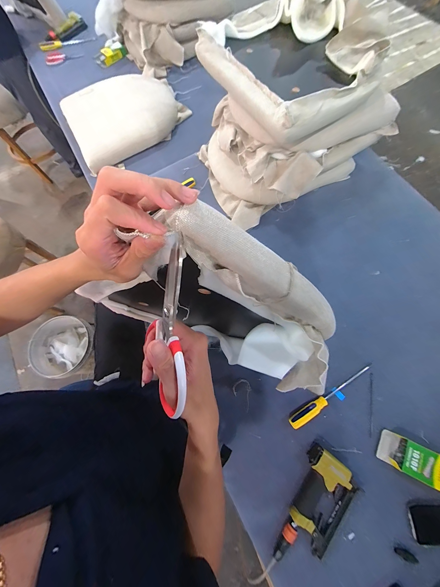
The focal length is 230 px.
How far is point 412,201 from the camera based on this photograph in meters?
0.816

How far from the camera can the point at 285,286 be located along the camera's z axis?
282 mm

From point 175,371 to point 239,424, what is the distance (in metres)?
0.502

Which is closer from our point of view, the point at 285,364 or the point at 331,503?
the point at 285,364

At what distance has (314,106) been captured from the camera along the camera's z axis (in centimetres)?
57.6

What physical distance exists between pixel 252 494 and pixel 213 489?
1.212ft

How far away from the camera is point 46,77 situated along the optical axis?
1.190 metres

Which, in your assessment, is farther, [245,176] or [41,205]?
[41,205]

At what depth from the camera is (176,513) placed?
317 mm

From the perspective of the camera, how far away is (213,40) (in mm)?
657

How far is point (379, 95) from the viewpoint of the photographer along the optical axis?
669mm

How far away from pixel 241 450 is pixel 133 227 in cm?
63.9

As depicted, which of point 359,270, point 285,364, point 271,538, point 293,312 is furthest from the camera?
point 359,270

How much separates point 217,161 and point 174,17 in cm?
79.8

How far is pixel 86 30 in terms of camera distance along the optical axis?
1299 millimetres

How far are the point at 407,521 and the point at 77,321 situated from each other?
149.5 centimetres

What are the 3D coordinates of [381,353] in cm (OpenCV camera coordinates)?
(47.6, 17.6, 67.5)

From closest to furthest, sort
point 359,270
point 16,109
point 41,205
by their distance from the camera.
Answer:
point 359,270
point 16,109
point 41,205

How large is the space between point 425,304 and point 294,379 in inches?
20.60

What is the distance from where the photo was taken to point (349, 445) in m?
0.605

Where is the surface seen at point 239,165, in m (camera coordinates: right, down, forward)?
(0.069, -0.452, 0.804)

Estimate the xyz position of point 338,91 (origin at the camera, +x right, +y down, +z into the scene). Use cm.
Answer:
(31.3, -53.5, 60.4)
